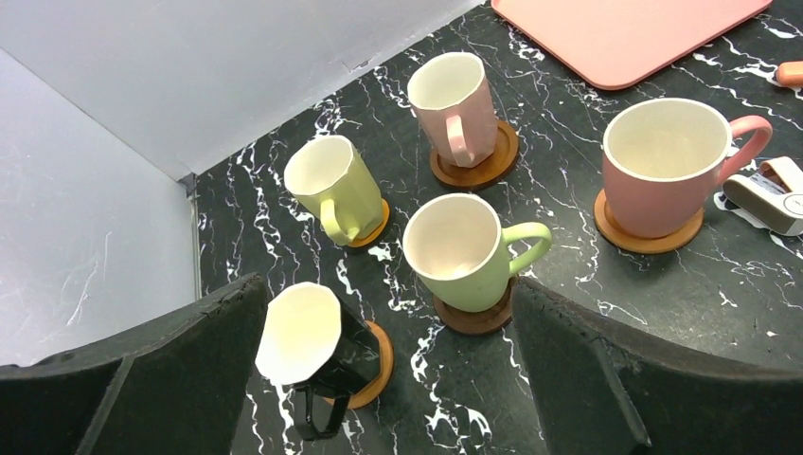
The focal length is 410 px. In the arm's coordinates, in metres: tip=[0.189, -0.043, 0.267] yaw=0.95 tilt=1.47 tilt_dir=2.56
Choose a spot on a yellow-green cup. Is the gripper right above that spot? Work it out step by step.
Yellow-green cup: at (455, 241)
Going straight down, the gripper lands at: (497, 406)
Offset right in the image ~ -0.009 m
Offset up in the image ~ 0.133 m
Image right, in the arm's axes = (cos(yaw), sin(yaw)) = (cos(0.95), sin(0.95)) = (0.582, 0.813)
Image up, in the arm's axes = (-sin(yaw), cos(yaw)) = (-0.813, 0.582)
Move = offset right * image right + offset up * image up = -0.009 * (0.582, 0.813) + 0.133 * (-0.813, 0.582) = (-0.113, 0.070) m
Goal = tip + move = (0.189, -0.043) + (-0.113, 0.070) = (0.076, 0.027) m
Distance to move = sqrt((-0.113)**2 + 0.070**2) = 0.133 m
Lined up (within 0.02 m)? 0.133 >= 0.02, so no
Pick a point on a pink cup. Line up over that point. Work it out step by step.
Pink cup: at (670, 135)
Going straight down, the gripper lands at: (497, 406)
Offset right in the image ~ 0.181 m
Offset up in the image ~ 0.181 m
Image right, in the arm's axes = (cos(yaw), sin(yaw)) = (cos(0.95), sin(0.95)) = (0.582, 0.813)
Image up, in the arm's axes = (-sin(yaw), cos(yaw)) = (-0.813, 0.582)
Move = offset right * image right + offset up * image up = 0.181 * (0.582, 0.813) + 0.181 * (-0.813, 0.582) = (-0.042, 0.252) m
Goal = tip + move = (0.189, -0.043) + (-0.042, 0.252) = (0.147, 0.209) m
Distance to move = sqrt((-0.042)**2 + 0.252**2) = 0.255 m
Lined up already (within 0.02 m)? 0.255 >= 0.02, so no
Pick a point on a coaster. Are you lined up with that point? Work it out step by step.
Coaster: at (470, 179)
Going straight down, the gripper lands at: (497, 406)
Offset right in the image ~ 0.004 m
Offset up in the image ~ 0.249 m
Image right, in the arm's axes = (cos(yaw), sin(yaw)) = (cos(0.95), sin(0.95)) = (0.582, 0.813)
Image up, in the arm's axes = (-sin(yaw), cos(yaw)) = (-0.813, 0.582)
Move = offset right * image right + offset up * image up = 0.004 * (0.582, 0.813) + 0.249 * (-0.813, 0.582) = (-0.200, 0.148) m
Goal = tip + move = (0.189, -0.043) + (-0.200, 0.148) = (-0.011, 0.105) m
Distance to move = sqrt((-0.200)**2 + 0.148**2) = 0.249 m
Lined up (within 0.02 m)? 0.249 >= 0.02, so no
